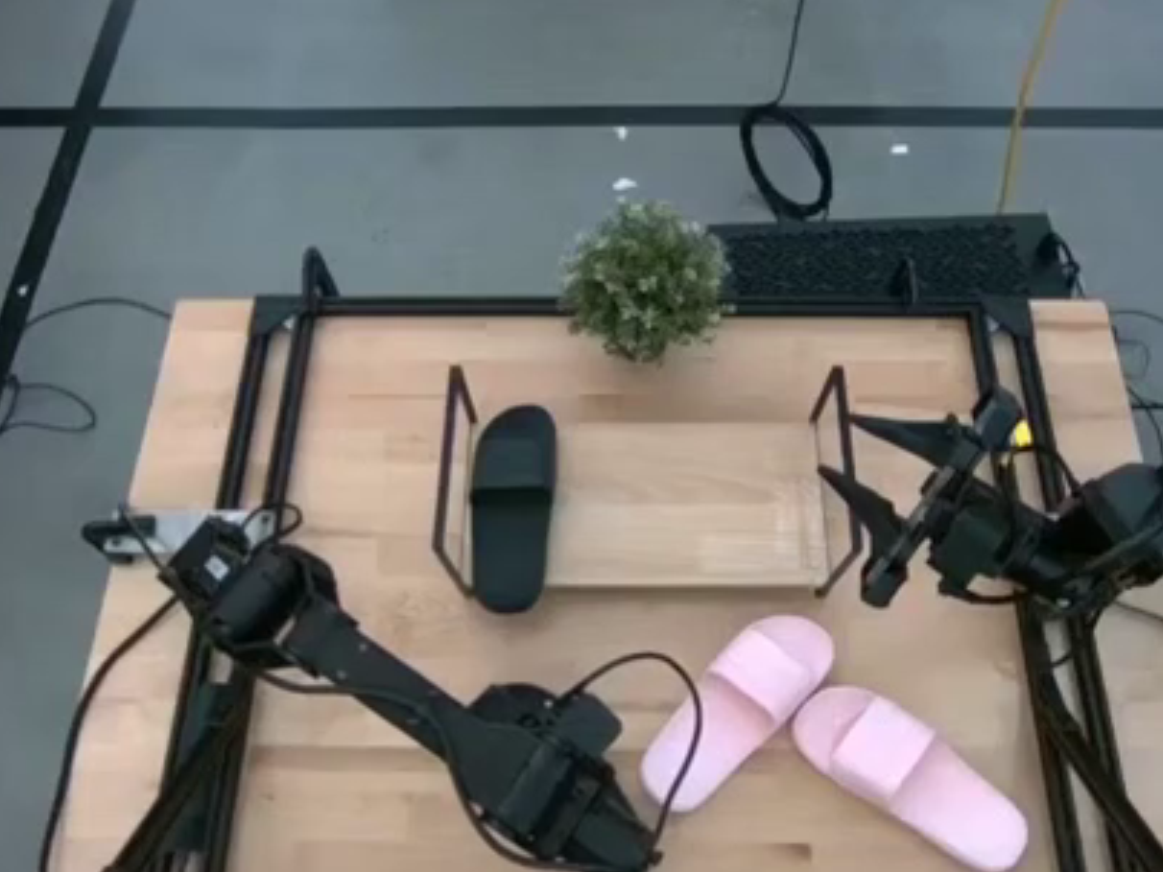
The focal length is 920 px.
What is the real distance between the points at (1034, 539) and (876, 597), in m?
0.116
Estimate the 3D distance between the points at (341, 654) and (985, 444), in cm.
47.0
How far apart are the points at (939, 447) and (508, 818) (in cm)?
39.5
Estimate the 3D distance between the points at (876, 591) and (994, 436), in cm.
14.0
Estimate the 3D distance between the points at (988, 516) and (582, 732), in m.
0.400
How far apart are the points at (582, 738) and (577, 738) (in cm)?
0.5
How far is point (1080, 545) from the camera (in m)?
0.613
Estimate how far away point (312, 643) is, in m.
0.643
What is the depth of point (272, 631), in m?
0.699
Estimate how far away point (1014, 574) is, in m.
0.651
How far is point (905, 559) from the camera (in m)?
0.684
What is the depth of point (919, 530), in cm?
66.5
